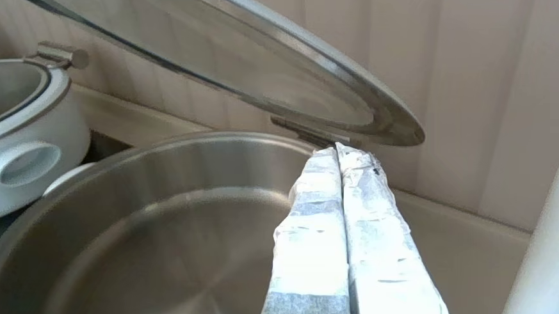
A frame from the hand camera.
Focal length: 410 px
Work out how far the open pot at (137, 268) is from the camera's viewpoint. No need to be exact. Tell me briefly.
About 42 centimetres.

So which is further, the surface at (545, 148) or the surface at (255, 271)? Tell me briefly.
Farther: the surface at (255, 271)

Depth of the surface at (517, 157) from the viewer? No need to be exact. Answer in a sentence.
Its depth is about 37 centimetres.

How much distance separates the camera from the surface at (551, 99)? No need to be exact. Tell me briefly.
About 33 centimetres.

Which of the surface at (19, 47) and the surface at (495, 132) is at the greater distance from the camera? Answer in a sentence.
My answer is the surface at (19, 47).

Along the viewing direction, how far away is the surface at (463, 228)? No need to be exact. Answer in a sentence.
It's 44 centimetres away.

